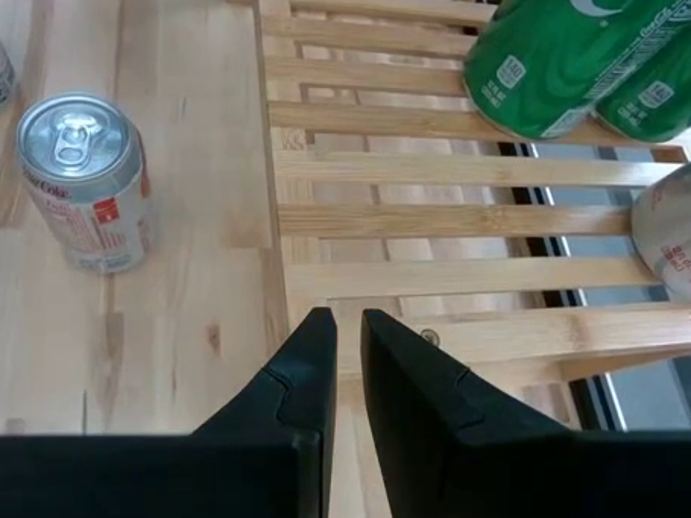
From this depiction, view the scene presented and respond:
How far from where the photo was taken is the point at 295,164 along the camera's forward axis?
0.21m

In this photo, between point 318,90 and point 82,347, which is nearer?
point 318,90

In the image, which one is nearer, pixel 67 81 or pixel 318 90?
pixel 318 90

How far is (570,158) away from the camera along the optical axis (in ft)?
0.85

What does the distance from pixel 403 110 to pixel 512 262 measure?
8.8 centimetres

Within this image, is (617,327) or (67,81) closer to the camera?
(617,327)

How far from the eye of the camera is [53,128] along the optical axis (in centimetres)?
23.7

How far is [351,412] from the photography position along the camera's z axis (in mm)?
347

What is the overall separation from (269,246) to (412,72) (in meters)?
0.18

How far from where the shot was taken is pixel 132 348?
0.32 meters

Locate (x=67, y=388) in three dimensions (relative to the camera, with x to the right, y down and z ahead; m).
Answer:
(-0.177, 0.082, 0.302)

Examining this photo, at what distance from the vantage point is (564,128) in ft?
0.80

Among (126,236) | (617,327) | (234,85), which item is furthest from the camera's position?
(234,85)

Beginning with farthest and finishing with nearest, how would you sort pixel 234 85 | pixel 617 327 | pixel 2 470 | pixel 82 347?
1. pixel 234 85
2. pixel 82 347
3. pixel 617 327
4. pixel 2 470

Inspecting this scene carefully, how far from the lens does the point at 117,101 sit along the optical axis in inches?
15.19

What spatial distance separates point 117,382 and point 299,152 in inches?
8.03

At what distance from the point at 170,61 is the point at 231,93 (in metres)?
0.06

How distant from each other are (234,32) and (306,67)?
0.832 ft

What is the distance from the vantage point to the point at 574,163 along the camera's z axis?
0.855ft

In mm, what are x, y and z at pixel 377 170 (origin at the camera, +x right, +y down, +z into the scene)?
(14, -40, 225)

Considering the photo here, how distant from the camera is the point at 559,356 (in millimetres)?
220

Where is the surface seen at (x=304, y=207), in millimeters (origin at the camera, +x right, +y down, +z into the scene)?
(-18, -22, 208)

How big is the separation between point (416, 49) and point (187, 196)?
20.4 cm
